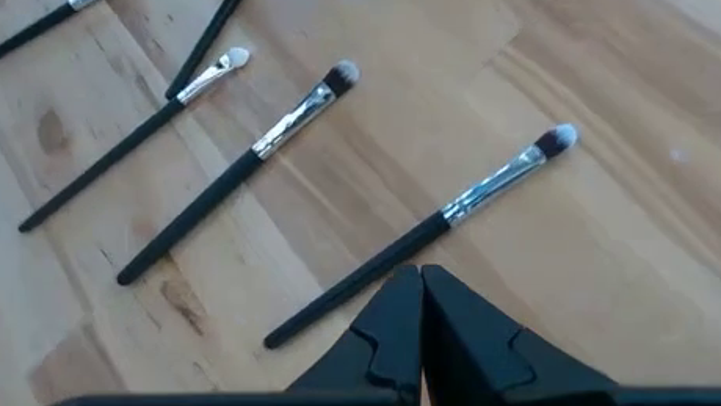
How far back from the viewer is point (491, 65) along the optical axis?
194 mm

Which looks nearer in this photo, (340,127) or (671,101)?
(671,101)

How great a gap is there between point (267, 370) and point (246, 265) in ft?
0.137

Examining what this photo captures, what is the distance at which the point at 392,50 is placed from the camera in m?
0.211

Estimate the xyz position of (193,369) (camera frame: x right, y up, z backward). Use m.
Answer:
(-0.065, -0.065, -0.202)

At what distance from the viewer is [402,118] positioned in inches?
7.91

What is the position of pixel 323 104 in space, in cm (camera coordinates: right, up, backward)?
(-1.5, 4.1, -21.3)

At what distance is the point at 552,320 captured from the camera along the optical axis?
0.163 meters

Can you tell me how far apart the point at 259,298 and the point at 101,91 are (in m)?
0.146

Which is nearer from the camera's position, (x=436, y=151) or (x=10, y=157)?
(x=436, y=151)

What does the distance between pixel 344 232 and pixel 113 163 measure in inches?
4.96

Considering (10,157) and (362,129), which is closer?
(362,129)

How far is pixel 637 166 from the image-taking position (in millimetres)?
167

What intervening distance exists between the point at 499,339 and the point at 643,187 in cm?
12.2

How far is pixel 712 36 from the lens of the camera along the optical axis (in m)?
0.170

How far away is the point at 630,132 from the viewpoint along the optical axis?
17.0 cm

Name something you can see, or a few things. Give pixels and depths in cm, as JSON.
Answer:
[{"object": "brush", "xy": [414, 234], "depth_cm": 18.4}]

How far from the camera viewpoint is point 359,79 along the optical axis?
8.36 inches
